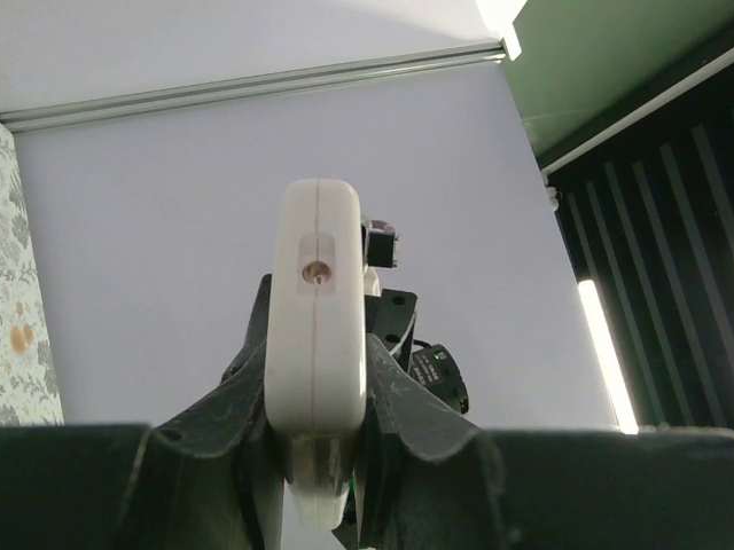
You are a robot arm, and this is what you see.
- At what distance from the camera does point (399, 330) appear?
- approximately 10.3 in
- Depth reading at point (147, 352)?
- approximately 31.3 in
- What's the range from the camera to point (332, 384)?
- approximately 3.1 in
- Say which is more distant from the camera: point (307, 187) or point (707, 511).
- point (307, 187)
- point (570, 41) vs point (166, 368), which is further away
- point (570, 41)
